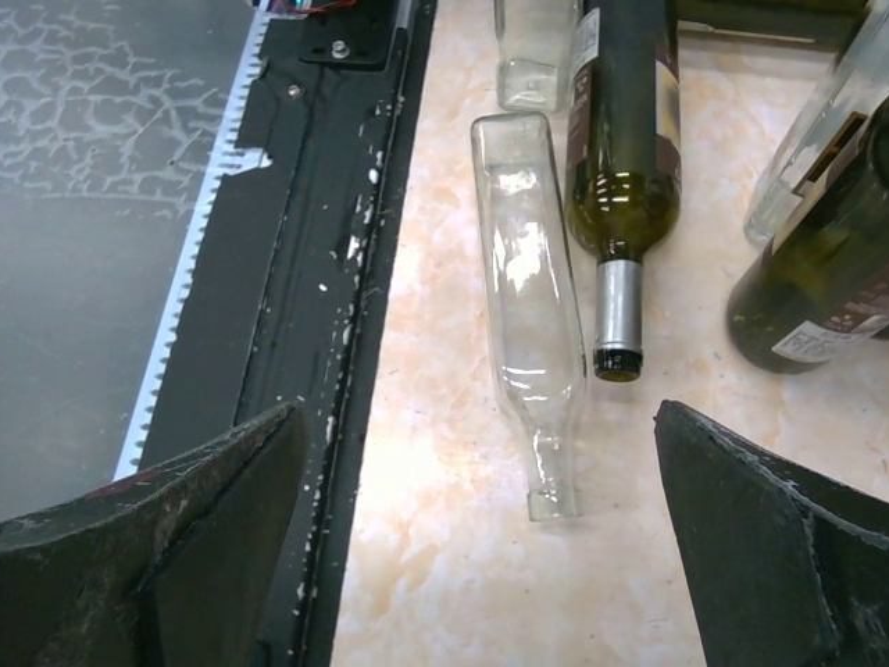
Input: Left or right: where is the bottle at column 624, row 110 relative to the jaws?
Output: right
Input: Report the depth value at the bottle at column 624, row 110. I need it in mm.
Output: around 372 mm
